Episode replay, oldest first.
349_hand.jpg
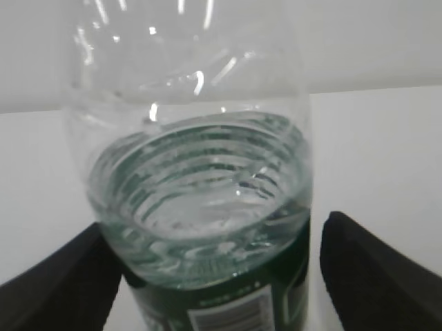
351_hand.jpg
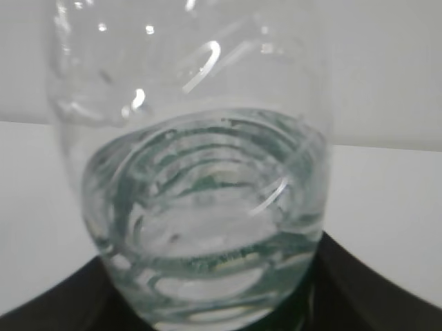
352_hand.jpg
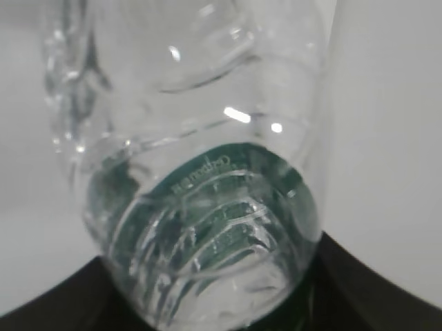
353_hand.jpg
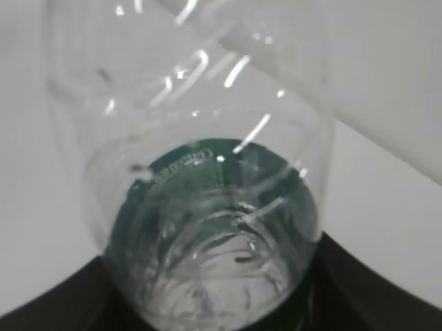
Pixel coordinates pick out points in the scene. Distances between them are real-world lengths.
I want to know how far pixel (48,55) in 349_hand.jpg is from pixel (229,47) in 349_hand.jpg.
19.6 cm
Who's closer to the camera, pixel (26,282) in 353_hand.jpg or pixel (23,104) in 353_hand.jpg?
Pixel (26,282) in 353_hand.jpg is nearer the lens.
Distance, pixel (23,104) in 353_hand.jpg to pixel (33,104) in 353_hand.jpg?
About 0.8 cm apart.
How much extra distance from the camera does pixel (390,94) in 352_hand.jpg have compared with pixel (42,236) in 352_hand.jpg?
Pixel (390,94) in 352_hand.jpg sits 4.3 cm further back.
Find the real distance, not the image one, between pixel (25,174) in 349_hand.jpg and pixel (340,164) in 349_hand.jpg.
I get 24.8 cm.
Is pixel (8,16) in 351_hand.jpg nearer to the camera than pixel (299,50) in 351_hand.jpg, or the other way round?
Pixel (299,50) in 351_hand.jpg is nearer.
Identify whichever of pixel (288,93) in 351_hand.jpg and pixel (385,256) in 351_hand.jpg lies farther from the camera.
I think pixel (288,93) in 351_hand.jpg.
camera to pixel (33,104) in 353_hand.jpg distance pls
Estimated at 34.0 cm.
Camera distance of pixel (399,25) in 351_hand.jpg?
Estimated at 35.0 cm.
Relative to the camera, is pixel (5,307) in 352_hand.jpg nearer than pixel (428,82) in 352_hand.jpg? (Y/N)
Y
